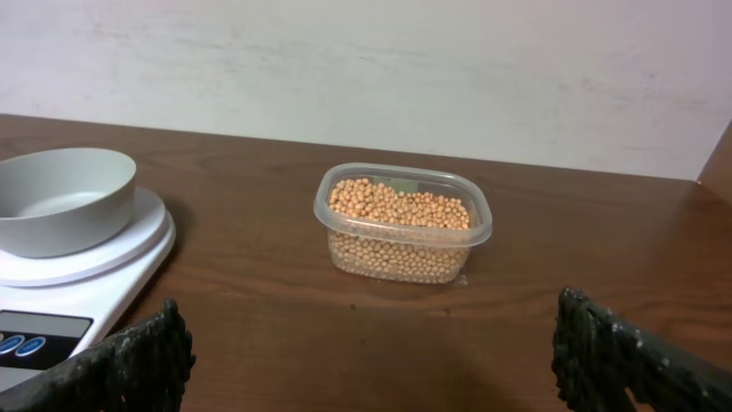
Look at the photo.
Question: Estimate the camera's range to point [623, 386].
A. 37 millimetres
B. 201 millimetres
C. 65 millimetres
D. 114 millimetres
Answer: C

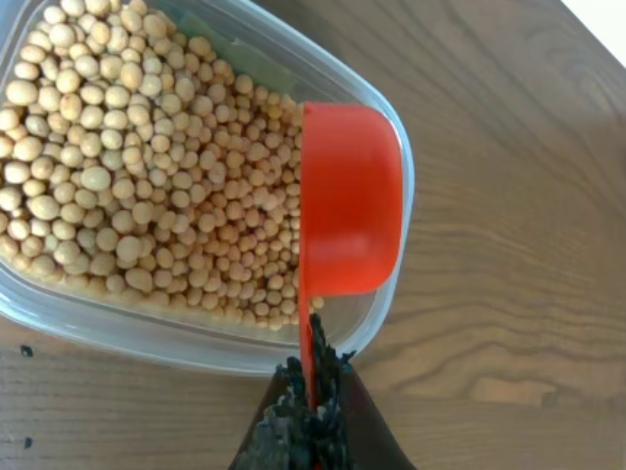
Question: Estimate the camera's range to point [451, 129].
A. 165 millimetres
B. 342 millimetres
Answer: B

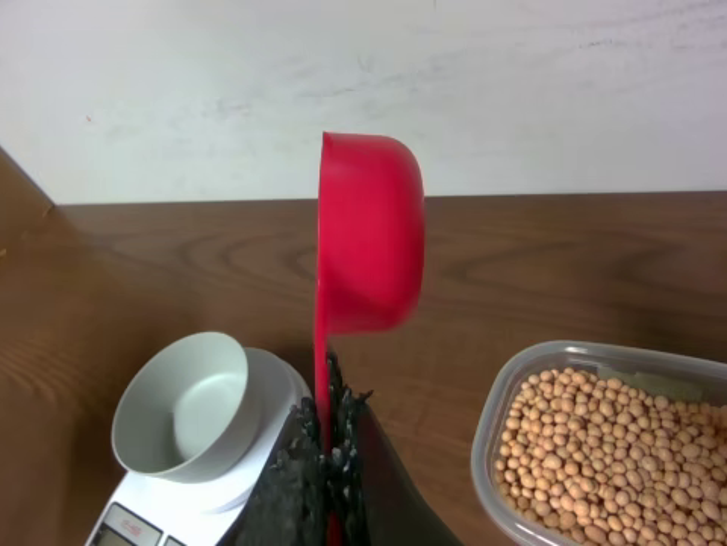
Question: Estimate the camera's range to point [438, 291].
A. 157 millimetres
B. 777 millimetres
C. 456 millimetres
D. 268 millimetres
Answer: C

